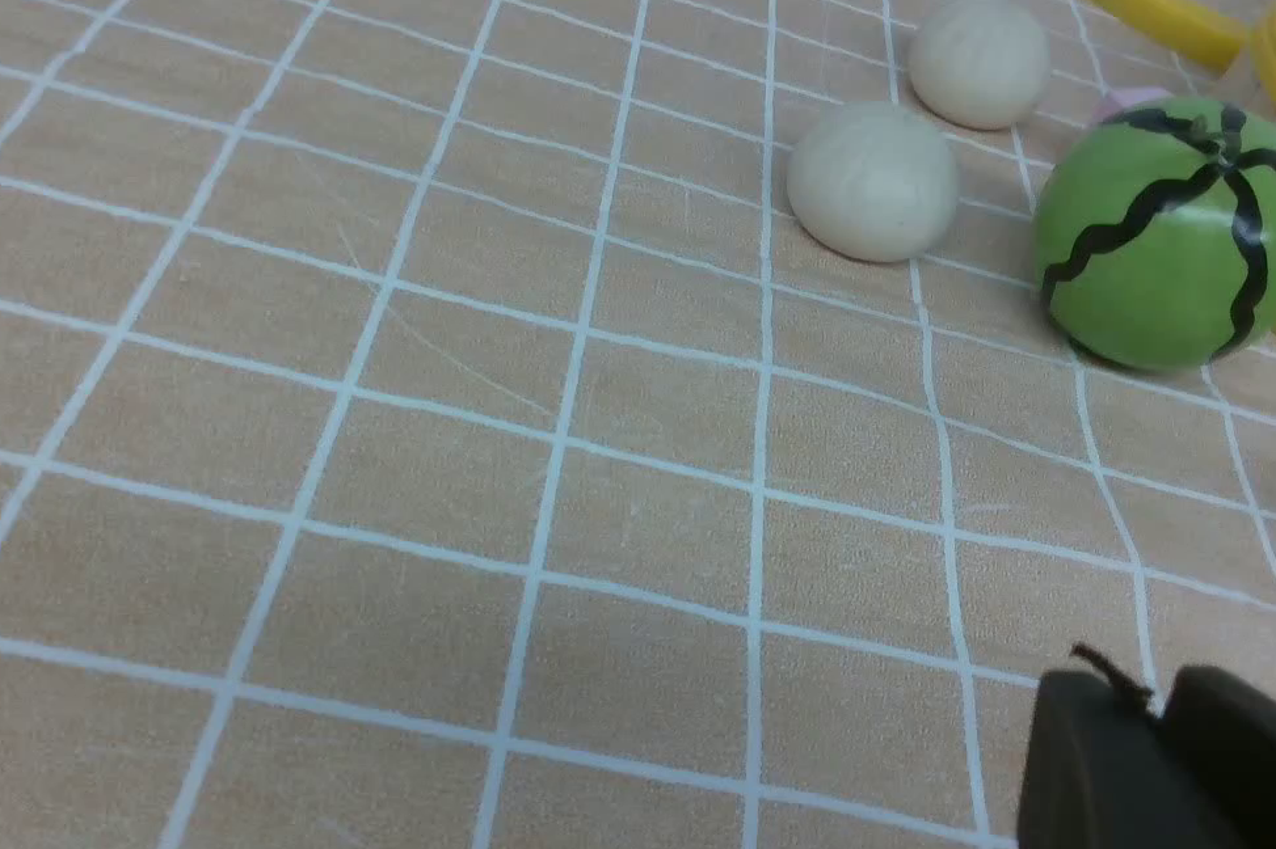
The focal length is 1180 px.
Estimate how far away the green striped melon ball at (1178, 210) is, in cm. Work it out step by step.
True size ~ 7.3 cm
Opposite edges: (1178, 97), (1178, 370)
Apparent size = 370 - 97 = 273 px
Distance from the camera = focal length * true size / apparent size = 1180 * 7.3 / 273 = 31.6 cm
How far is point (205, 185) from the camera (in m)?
0.293
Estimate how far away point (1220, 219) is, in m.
0.302
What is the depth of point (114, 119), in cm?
30.0
